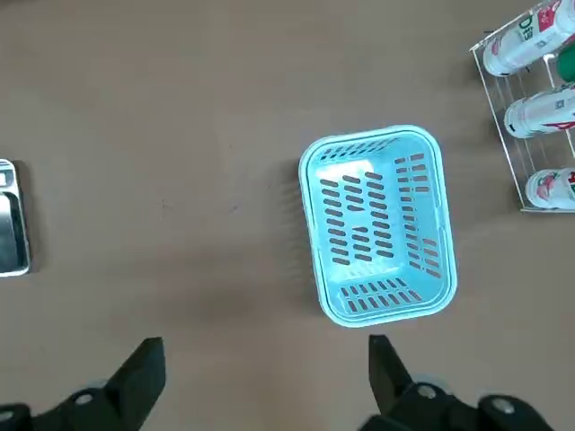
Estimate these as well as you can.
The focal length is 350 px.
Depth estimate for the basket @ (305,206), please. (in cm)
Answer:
The depth is 48.6 centimeters.
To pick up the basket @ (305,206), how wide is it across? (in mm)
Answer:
200 millimeters
